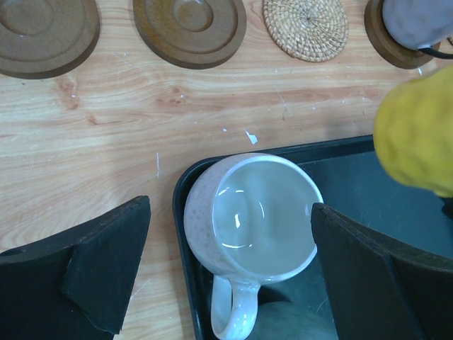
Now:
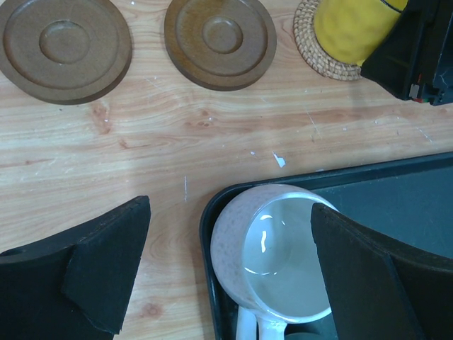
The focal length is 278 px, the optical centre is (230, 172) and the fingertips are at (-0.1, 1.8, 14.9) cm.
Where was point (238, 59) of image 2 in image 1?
[209, 37]
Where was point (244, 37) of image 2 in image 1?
[214, 17]
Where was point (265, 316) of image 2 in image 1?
[239, 278]
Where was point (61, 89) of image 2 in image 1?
[23, 61]
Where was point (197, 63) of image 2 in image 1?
[168, 40]
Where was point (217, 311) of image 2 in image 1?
[192, 284]
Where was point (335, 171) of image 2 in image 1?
[304, 145]
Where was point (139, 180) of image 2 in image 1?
[109, 157]
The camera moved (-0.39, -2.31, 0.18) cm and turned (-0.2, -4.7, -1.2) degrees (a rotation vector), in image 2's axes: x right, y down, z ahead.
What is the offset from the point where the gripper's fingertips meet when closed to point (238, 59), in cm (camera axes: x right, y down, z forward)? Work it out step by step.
In image 1: (209, 37)
Lens distortion: small
Corrected for the turn = (209, 37) rotated by (0.2, 4.7, 1.2) degrees = (235, 36)
Shift in y = 36 - 59 = -23 px
Pixels from centre = 36 - 172 = -136 px
Depth = (focal length × move down - pixels from centre × move ahead) / shift = (278 × (-2.31) - (-136) × 0.18) / (-23) = (-642.18 - (-24.48)) / (-23) = -617.7 / (-23) = 26.9 cm
Right of the camera ≈ 0.8 cm
Down from the camera ≈ -11.1 cm
Offset = (right, down, depth) - fingertips = (0.8, -11.1, 26.9) - (-0.1, 1.8, 14.9) = (0.9, -12.9, 12.0) cm
Between the fingers? no
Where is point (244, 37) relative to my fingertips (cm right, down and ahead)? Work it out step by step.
In image 1: (214, 17)
Lens distortion: small, but the parallax is too slight for a reliable depth
Estimated depth ≈ 27.0 cm
Right of the camera = (x - centre x) × depth / focal length = (244 - 230) × 27.0 / 278 = 1.4 cm
Down from the camera = (y - centre y) × depth / focal length = (37 - 172) × 27.0 / 278 = -13.1 cm
Offset = (right, down, depth) - fingertips = (1.4, -13.1, 27.0) - (-0.1, 1.8, 14.9) = (1.5, -14.9, 12.1) cm
Between the fingers? no
